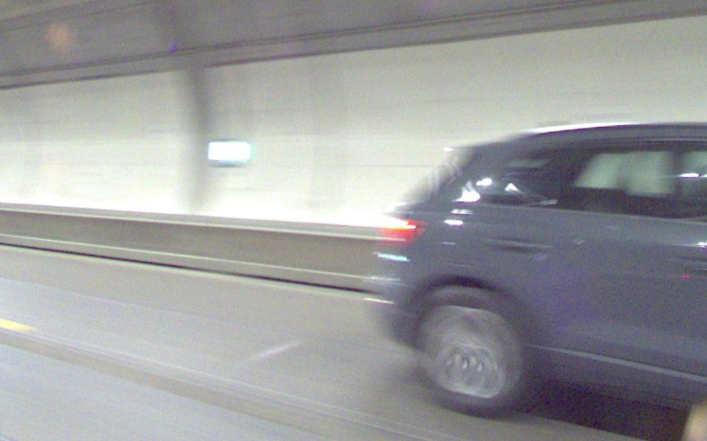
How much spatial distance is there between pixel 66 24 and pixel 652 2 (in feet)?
41.7

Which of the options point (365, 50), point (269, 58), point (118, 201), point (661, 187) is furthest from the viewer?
point (118, 201)

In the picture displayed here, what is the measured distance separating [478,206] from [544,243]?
1272 mm

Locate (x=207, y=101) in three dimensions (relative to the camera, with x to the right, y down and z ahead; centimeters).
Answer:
(-300, -236, 1657)

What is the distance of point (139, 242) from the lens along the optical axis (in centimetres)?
1055

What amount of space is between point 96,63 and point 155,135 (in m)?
2.34

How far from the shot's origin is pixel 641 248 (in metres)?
4.01

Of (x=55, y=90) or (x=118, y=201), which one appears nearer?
(x=118, y=201)

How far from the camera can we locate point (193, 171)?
16936mm

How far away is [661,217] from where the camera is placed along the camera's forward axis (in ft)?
14.2

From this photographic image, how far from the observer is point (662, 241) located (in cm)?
397

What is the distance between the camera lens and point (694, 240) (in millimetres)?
3952

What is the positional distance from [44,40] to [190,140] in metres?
4.99

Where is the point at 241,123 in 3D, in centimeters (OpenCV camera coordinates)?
(-223, -188, 1605)

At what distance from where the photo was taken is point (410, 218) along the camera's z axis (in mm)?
4831

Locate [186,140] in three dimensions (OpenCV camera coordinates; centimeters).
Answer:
(-354, -165, 1712)

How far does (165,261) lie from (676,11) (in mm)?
7238

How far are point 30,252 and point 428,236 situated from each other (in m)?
8.99

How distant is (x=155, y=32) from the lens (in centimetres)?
1651

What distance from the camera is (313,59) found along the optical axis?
14.5 metres

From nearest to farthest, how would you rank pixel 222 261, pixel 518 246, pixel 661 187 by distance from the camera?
pixel 518 246 → pixel 661 187 → pixel 222 261

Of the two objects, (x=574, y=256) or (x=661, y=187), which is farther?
(x=661, y=187)

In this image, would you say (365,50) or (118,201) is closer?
(365,50)
